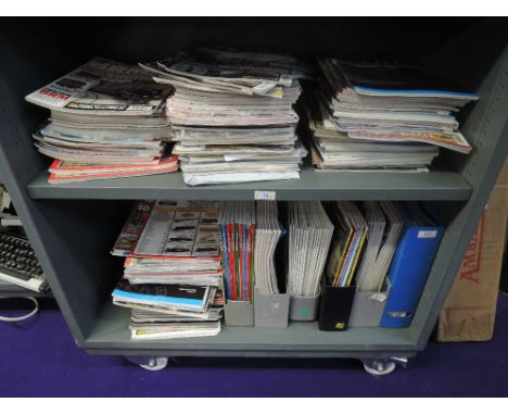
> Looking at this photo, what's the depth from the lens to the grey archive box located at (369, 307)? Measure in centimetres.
Around 115.8 centimetres.
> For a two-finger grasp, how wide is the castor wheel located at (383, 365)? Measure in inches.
Somewhere near 1.6 inches.
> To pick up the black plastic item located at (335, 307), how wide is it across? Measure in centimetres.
6.9 centimetres or so.
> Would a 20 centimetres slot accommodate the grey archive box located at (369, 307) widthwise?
Yes
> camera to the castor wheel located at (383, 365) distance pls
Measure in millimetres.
Around 1234 millimetres.
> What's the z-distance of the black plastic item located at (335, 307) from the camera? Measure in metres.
That's 1.137 metres.
